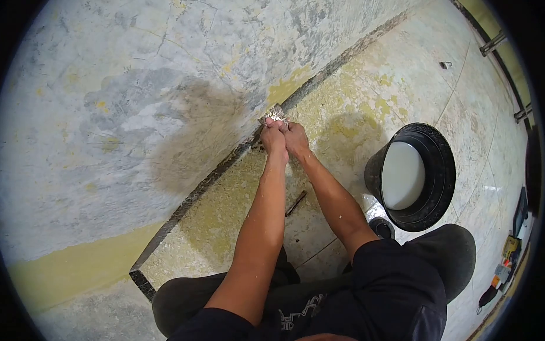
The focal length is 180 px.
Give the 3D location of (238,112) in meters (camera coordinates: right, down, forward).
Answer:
(-0.071, -0.122, 0.362)

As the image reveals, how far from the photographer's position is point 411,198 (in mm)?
381

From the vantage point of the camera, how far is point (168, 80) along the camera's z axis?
6.63 inches

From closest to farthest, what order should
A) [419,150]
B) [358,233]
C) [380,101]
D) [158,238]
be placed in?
[358,233]
[419,150]
[380,101]
[158,238]

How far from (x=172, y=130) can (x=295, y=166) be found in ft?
1.32

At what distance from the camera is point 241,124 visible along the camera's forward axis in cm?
41.7

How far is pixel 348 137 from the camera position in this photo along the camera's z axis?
1.761 ft

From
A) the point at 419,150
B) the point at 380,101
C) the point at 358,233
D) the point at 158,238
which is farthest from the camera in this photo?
the point at 158,238

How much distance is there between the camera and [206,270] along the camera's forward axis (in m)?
0.65

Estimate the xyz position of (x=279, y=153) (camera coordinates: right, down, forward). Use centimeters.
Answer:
(1.6, -4.0, 41.0)

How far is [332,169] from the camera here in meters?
0.55

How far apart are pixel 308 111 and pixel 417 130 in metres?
0.35

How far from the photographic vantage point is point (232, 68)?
0.771 feet

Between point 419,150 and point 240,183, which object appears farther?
point 240,183

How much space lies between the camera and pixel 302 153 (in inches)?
17.77

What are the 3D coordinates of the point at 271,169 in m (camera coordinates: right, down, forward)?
(-0.002, -0.003, 0.394)

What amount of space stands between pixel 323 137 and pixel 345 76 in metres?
0.24

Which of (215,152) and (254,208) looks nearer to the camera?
(254,208)

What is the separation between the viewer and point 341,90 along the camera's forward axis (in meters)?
0.54

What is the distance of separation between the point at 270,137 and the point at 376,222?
440 mm

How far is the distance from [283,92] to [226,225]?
48.5 centimetres

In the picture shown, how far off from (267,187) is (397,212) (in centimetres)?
35.5

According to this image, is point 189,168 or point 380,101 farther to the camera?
point 380,101
